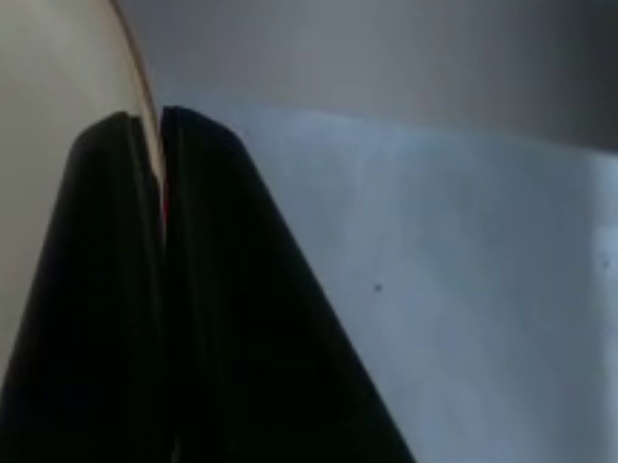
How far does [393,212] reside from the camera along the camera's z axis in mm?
747

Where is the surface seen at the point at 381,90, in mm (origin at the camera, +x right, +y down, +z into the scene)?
(45, -93, 635)

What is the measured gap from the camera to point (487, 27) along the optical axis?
24.85 inches

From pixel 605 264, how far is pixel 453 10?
225 mm

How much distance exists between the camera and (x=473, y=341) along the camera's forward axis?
0.74 m

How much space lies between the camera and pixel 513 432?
736 mm

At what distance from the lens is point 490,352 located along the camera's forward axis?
0.74 meters

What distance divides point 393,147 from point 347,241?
80 millimetres

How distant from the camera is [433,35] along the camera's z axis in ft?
2.08

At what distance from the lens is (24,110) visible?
163mm

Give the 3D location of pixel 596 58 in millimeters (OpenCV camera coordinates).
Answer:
(172, -108, 628)

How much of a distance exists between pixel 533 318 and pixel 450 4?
0.795ft

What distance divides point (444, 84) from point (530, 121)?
5.6 centimetres

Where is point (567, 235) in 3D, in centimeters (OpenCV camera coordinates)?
(18.0, 0.1, 73.9)

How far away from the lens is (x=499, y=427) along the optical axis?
73.6 centimetres

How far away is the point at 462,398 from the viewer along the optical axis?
2.423 ft
